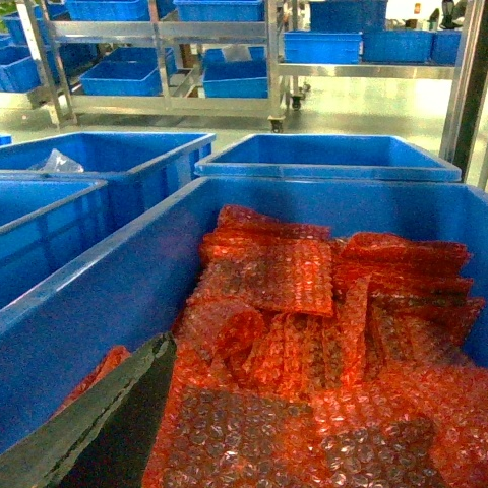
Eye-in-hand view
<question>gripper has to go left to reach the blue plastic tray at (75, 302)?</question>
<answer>Yes</answer>
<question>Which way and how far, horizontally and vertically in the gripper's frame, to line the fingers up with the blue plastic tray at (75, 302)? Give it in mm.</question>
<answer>150 millimeters left; 84 millimeters down</answer>
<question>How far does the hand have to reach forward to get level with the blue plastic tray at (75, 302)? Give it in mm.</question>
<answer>Approximately 125 millimeters</answer>
